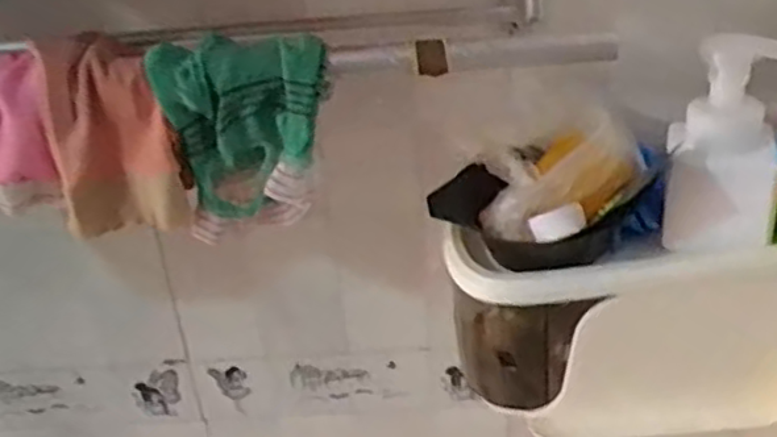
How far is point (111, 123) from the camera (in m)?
0.429
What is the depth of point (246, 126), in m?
0.434
